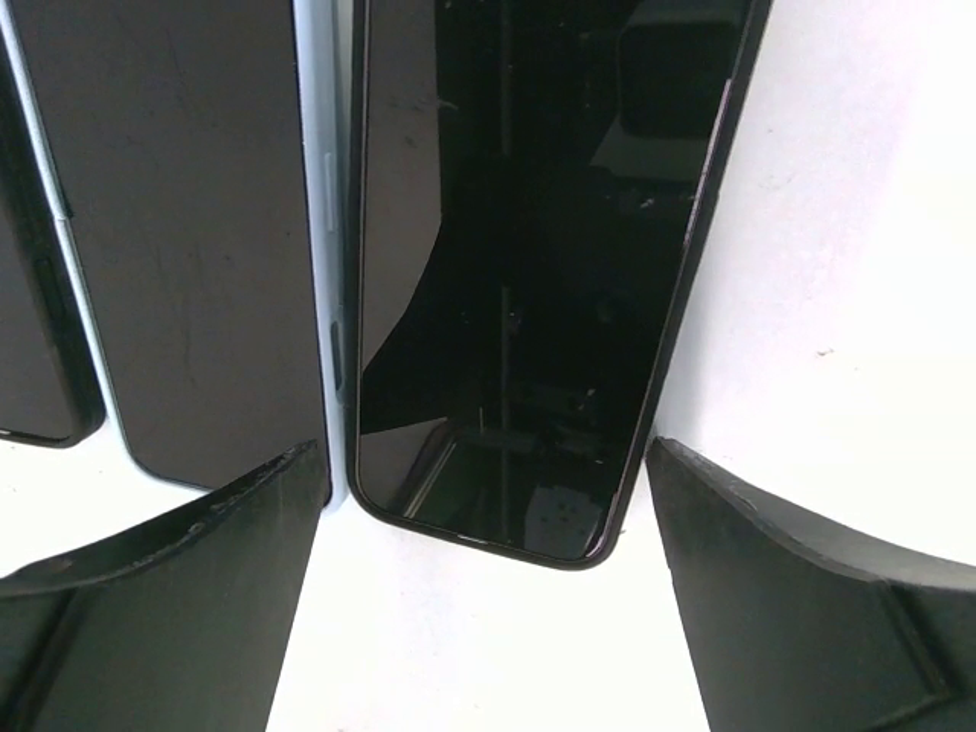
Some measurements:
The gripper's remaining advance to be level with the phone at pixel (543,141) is 2.9 centimeters.
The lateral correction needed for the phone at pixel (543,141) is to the right.
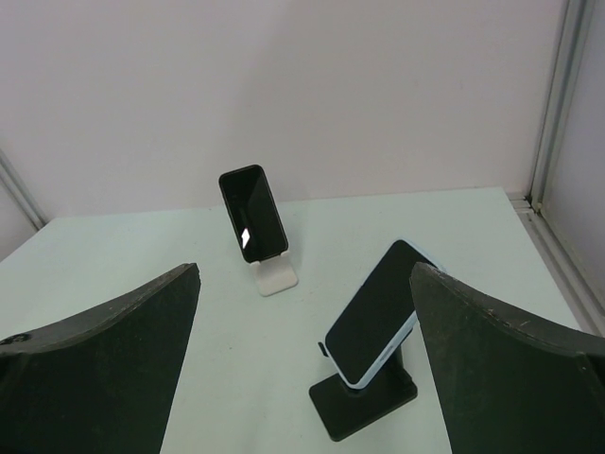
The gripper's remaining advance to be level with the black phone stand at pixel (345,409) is 2.4 centimeters.
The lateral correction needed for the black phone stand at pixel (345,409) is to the right.
